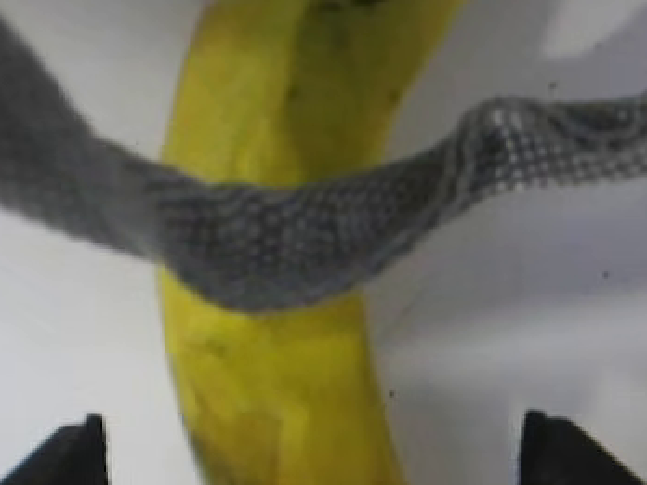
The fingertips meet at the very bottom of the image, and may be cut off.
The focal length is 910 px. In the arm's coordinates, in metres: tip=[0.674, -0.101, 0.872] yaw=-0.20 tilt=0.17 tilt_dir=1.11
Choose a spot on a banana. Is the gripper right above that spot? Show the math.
Banana: pixel (259, 80)
Going straight down, the gripper lands at: (299, 404)
Error right in the image: about -0.005 m
Error up in the image: about 0.051 m
Image right, in the arm's axes = (cos(yaw), sin(yaw)) = (cos(-0.20), sin(-0.20)) = (0.980, -0.199)
Image up, in the arm's axes = (-sin(yaw), cos(yaw)) = (0.199, 0.980)
Move = error right * image right + error up * image up = -0.005 * (0.980, -0.199) + 0.051 * (0.199, 0.980) = (0.005, 0.051) m
New position = tip + move = (0.674, -0.101) + (0.005, 0.051) = (0.679, -0.050) m
Distance to move = sqrt(0.005^2 + 0.051^2) = 0.051 m
Lined up (within 0.02 m)? 0.051 >= 0.02, so no
